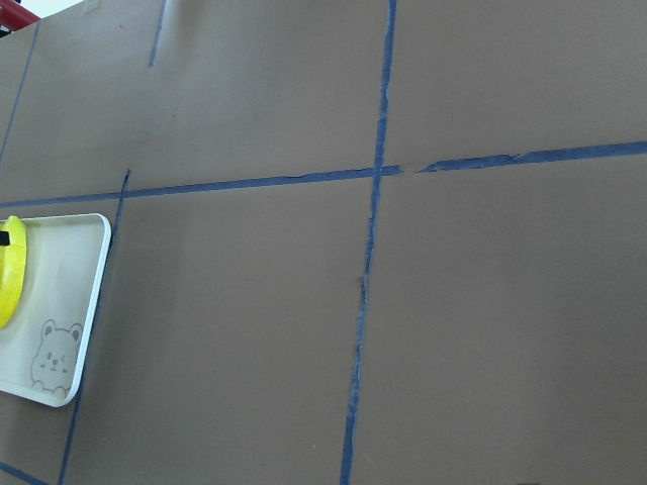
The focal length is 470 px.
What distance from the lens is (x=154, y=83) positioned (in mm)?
663

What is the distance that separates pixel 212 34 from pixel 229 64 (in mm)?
66

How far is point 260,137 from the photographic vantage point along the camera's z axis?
54.1cm

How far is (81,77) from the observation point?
0.759m

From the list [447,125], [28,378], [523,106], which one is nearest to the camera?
[523,106]

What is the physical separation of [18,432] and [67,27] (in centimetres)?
66.2

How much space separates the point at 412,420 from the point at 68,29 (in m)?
0.849

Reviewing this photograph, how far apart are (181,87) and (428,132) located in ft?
1.194

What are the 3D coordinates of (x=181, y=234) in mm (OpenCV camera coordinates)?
(-174, -7, 568)

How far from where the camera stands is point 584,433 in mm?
329

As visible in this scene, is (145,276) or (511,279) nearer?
(511,279)

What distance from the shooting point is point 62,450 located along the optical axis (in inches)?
22.43

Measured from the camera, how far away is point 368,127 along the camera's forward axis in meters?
0.473

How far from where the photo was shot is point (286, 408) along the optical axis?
0.444 meters

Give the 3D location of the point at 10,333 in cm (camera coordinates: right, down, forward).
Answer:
(-46.3, 13.7, 68.6)

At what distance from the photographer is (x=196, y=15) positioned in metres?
0.651

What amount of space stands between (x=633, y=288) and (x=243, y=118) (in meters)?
0.432

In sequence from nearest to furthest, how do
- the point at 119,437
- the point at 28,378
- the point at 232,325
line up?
the point at 232,325 → the point at 119,437 → the point at 28,378

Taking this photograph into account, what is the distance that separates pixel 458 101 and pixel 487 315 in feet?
0.651

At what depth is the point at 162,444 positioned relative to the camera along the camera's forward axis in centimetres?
50.4

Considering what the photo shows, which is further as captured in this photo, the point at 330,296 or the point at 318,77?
the point at 318,77

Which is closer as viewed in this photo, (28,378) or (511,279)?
(511,279)

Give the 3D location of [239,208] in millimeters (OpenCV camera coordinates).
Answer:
(-97, -37, 531)
